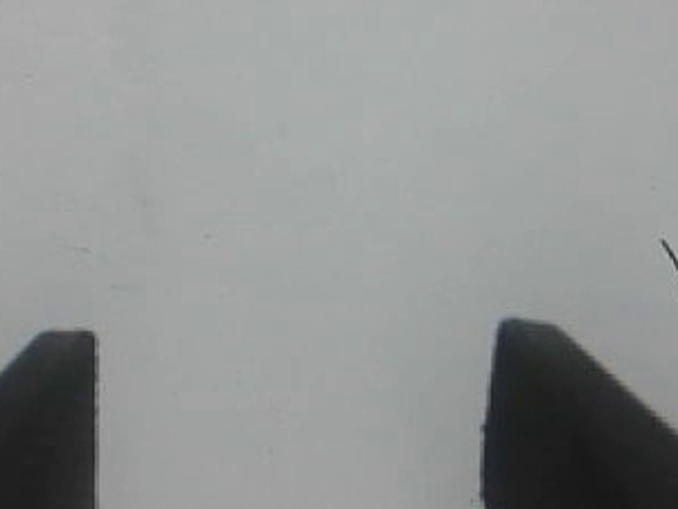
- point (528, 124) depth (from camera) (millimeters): 468
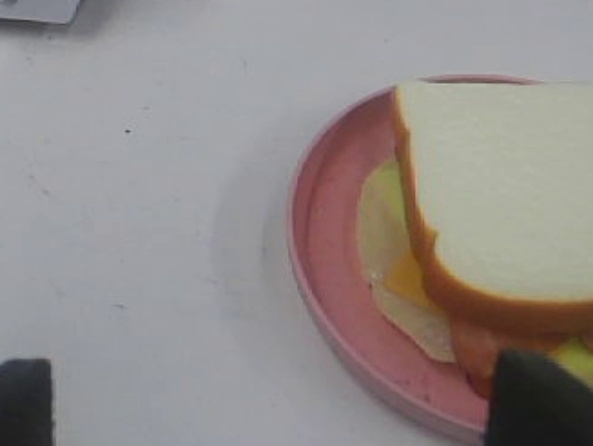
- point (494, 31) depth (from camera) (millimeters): 560
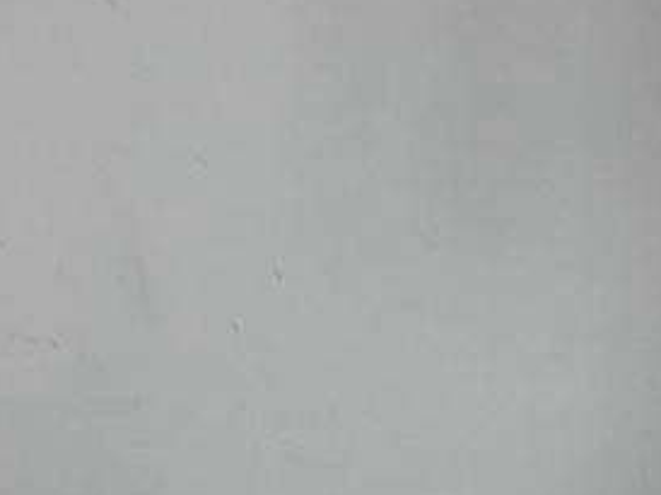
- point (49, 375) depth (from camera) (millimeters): 304
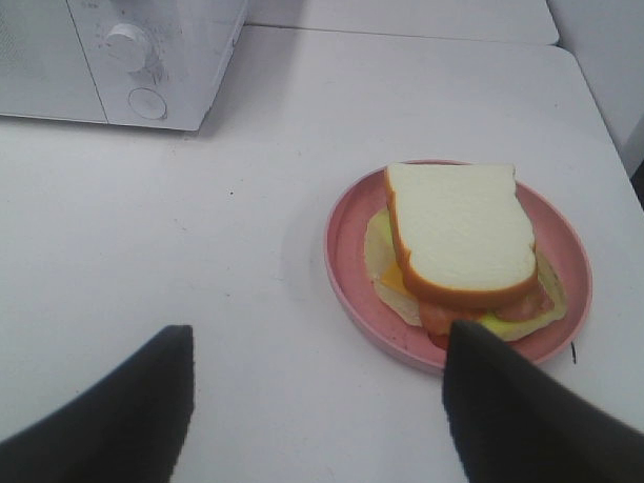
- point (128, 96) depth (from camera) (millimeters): 491
